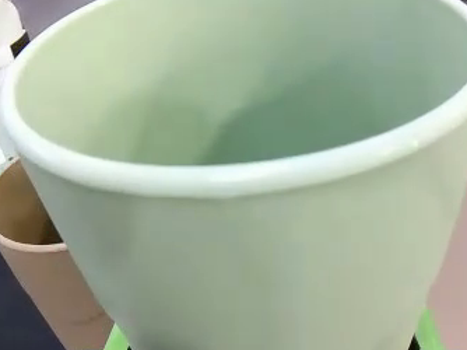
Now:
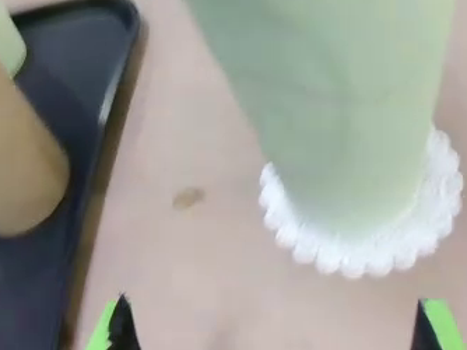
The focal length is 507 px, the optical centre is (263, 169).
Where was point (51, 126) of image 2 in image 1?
hidden
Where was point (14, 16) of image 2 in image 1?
hidden
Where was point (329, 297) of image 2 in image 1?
out of view
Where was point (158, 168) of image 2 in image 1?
out of view
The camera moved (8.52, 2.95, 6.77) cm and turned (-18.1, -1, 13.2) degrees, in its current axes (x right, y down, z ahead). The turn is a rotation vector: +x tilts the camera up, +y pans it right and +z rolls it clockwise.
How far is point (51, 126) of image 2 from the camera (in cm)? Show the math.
Match in image 1: hidden, so can't triangulate
Depth ≈ 30.8 cm
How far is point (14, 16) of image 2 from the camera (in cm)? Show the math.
Match in image 1: hidden, so can't triangulate
Depth ≈ 37.6 cm
